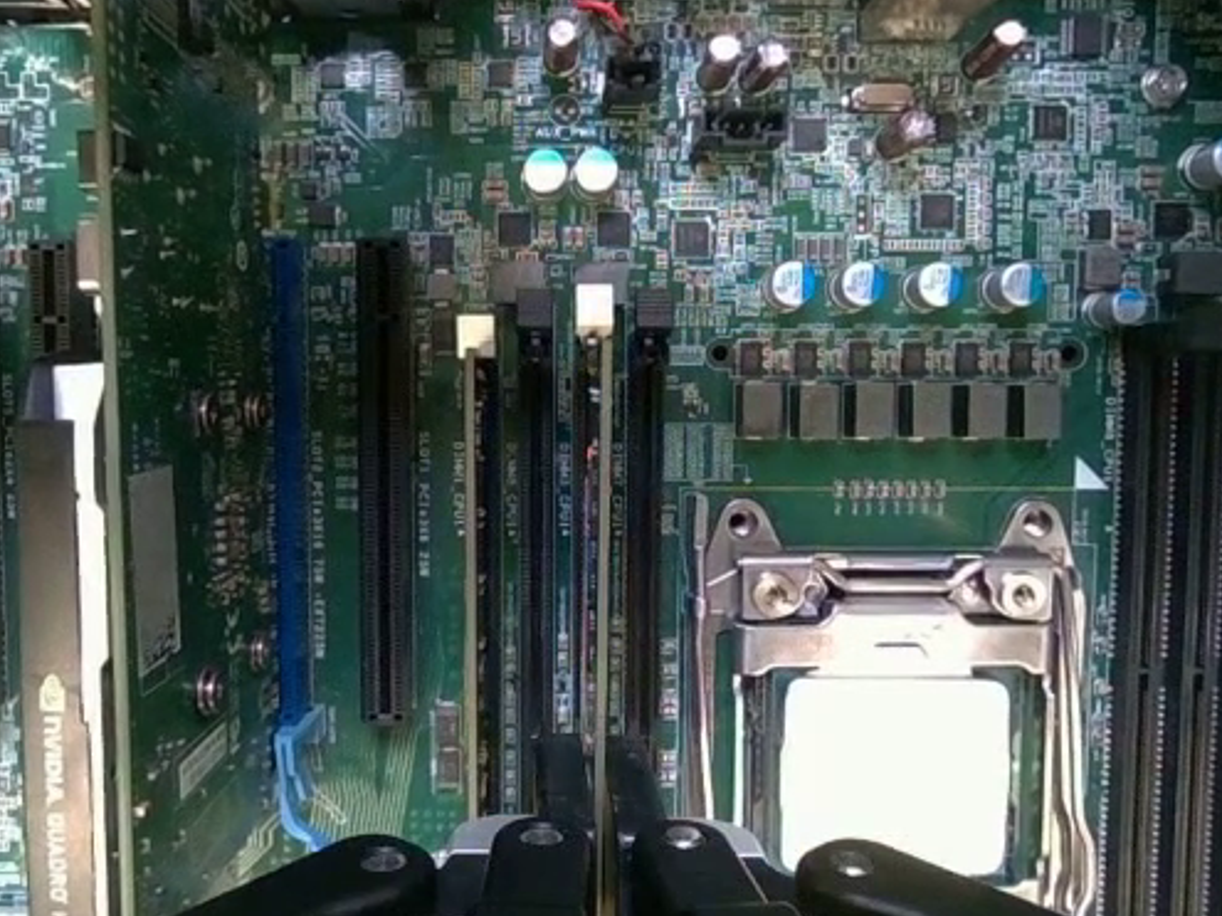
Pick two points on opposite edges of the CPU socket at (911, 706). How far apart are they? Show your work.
Real size ≈ 7.3 cm
Edges: (695, 705), (1085, 708)
Size in pixels = sqrt((1085 - 695)^2 + (708 - 705)^2) = 390 px
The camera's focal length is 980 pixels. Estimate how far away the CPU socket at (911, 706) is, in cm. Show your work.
Distance from the camera = focal length * real size / size in pixels = 980 * 7.3 / 390 = 18.3 cm
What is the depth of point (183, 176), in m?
0.135
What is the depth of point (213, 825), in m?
0.146
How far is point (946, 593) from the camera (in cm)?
18.2
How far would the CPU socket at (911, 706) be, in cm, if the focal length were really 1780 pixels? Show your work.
Distance from the camera = focal length * real size / size in pixels = 1780 * 7.3 / 390 = 33.3 cm
